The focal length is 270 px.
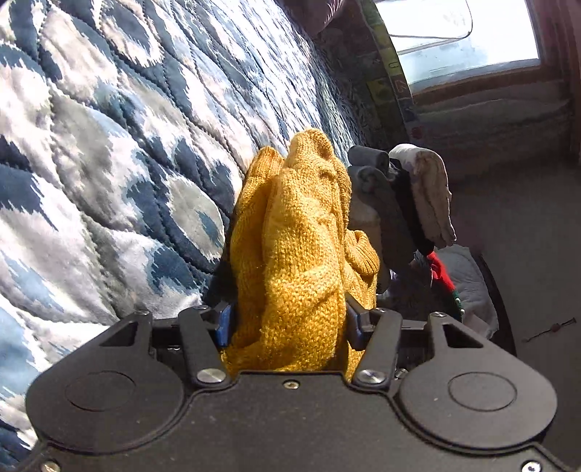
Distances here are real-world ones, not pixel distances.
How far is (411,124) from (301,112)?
149.8 centimetres

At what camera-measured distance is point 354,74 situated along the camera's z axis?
144.1 centimetres

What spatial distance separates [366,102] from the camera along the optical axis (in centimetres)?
156.3

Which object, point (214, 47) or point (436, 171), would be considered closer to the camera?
point (214, 47)

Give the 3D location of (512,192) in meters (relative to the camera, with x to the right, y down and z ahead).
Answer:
(1.649, -0.313, 1.503)

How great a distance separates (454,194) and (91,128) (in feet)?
7.240

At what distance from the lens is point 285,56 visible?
44.0 cm

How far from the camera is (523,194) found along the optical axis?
1438 mm

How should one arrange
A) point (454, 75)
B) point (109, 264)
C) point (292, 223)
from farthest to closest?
point (454, 75) → point (292, 223) → point (109, 264)

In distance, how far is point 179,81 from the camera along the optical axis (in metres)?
0.147

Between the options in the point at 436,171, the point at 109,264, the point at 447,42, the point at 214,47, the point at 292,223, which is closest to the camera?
the point at 109,264

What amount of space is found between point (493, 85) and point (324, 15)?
51.73 inches

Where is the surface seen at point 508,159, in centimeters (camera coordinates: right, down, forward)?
(167.2, -57.3, 153.3)

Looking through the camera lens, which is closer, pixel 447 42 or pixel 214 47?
pixel 214 47

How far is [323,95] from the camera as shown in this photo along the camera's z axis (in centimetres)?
73.4

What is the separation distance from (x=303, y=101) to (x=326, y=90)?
49.1 cm

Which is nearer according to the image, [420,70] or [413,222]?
[413,222]

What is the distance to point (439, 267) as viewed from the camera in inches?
22.22

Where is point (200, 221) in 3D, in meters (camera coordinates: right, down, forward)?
(-0.051, -0.007, 0.145)

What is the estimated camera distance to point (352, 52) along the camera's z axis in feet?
4.383

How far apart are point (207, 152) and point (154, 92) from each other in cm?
5.3

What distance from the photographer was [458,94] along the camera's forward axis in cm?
138.4

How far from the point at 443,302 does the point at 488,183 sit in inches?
69.05
